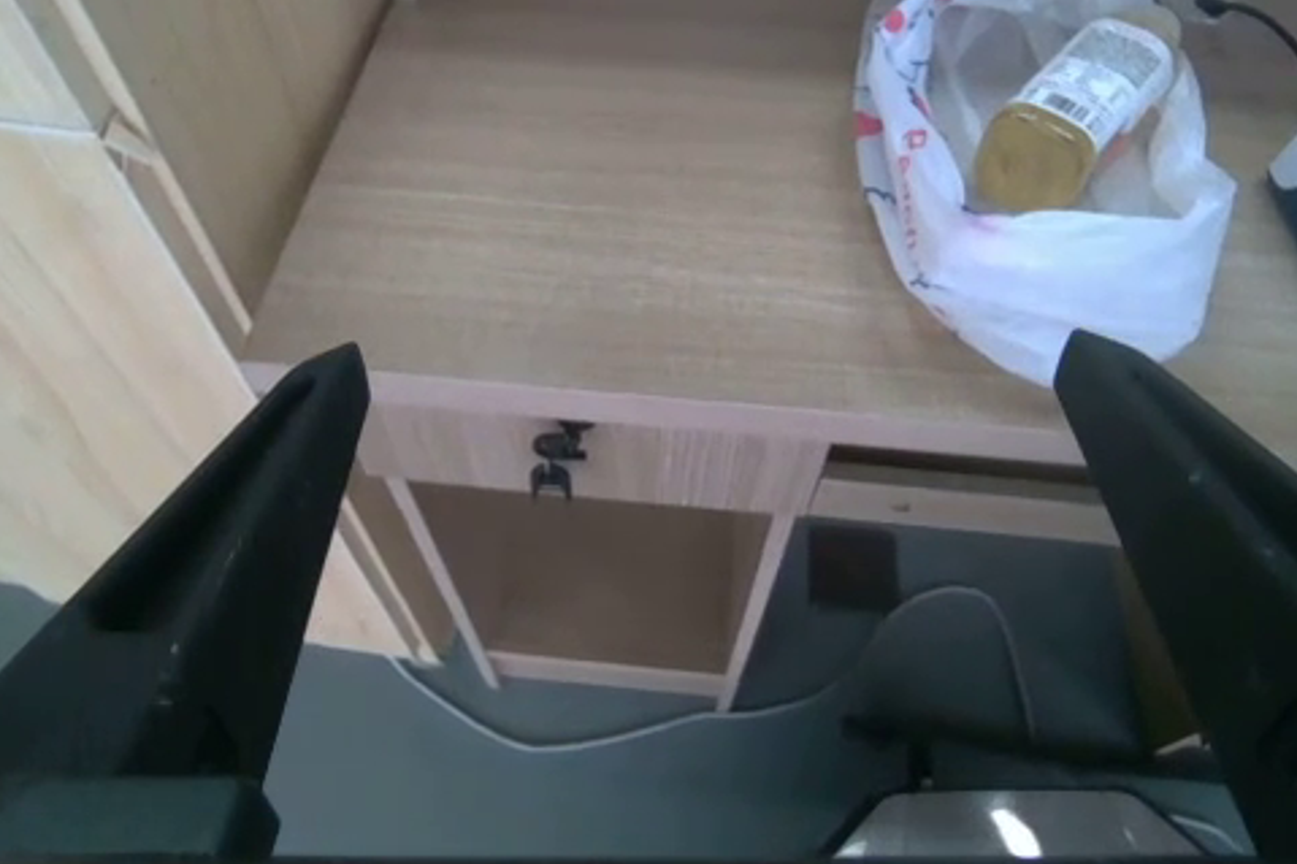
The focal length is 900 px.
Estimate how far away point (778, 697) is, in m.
1.082
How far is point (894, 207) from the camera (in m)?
0.489
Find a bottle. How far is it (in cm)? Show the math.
Position in the image: (1087, 101)
Opposite edges: (1039, 74), (1114, 136)
Size in the image = sqrt((1114 - 1039)**2 + (136 - 74)**2) = 97 px
Actual size ~ 5.5 cm
Depth = focal length * actual size / size in the image = 900 * 5.5 / 97 = 51.0 cm
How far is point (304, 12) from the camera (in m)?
0.547
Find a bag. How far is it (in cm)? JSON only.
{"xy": [1103, 266], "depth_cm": 40.9}
